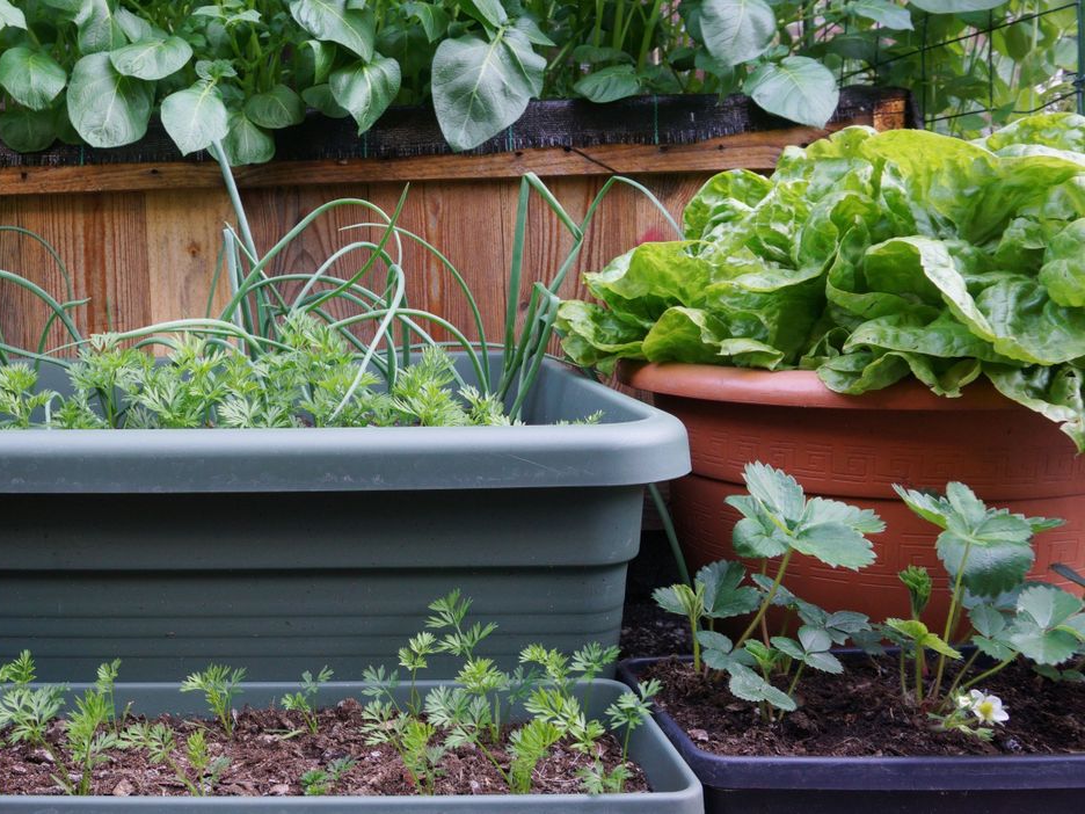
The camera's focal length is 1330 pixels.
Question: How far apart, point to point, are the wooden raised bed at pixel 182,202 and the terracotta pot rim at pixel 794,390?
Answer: Around 0.720 meters, point to point.

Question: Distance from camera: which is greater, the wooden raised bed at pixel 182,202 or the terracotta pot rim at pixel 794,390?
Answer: The wooden raised bed is more distant.

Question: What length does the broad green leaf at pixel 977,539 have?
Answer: Roughly 0.100 meters at its longest.

